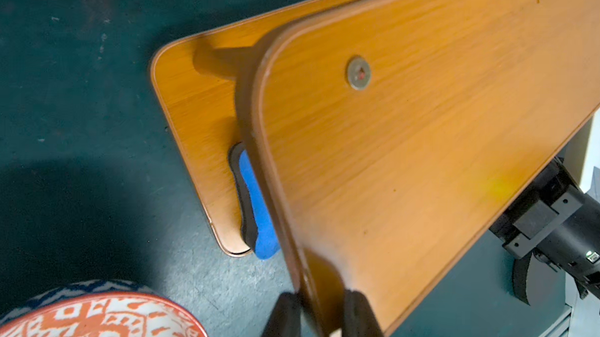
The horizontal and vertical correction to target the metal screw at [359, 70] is 0 in to the right and 2 in up.
